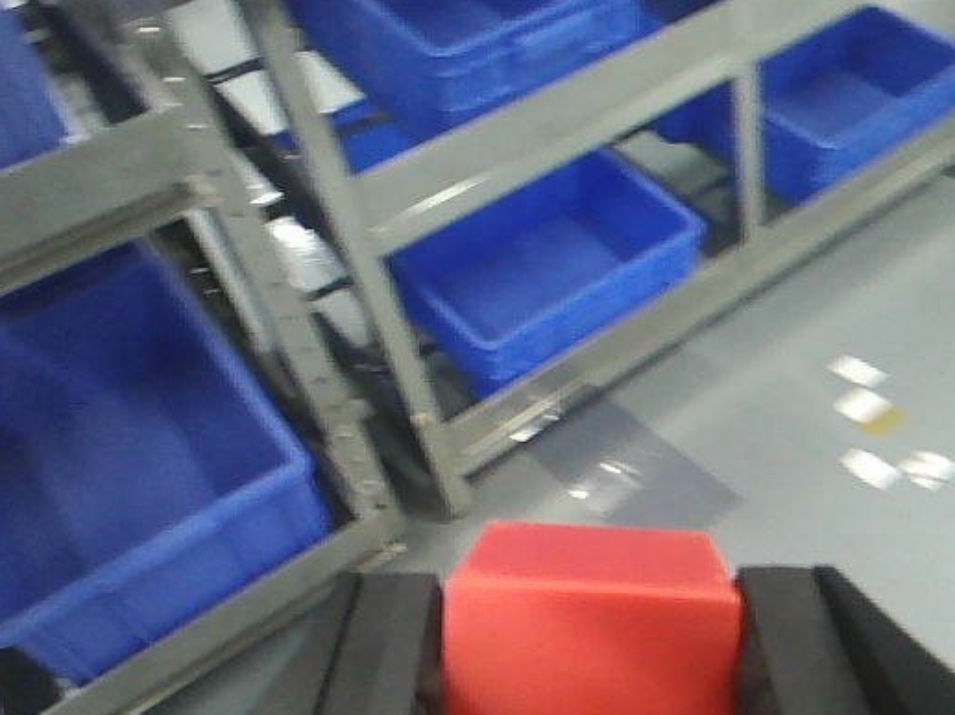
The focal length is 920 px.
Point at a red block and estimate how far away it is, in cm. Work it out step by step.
Pixel: (586, 682)
Edges: (443, 689), (733, 698)
Size in the image = sqrt((733 - 443)^2 + (698 - 689)^2) = 290 px
True size ≈ 3.5 cm
Distance from the camera = focal length * true size / size in the image = 920 * 3.5 / 290 = 11.1 cm
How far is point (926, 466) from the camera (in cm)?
131.2
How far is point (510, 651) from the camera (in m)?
0.108
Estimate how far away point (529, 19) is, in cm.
110.6
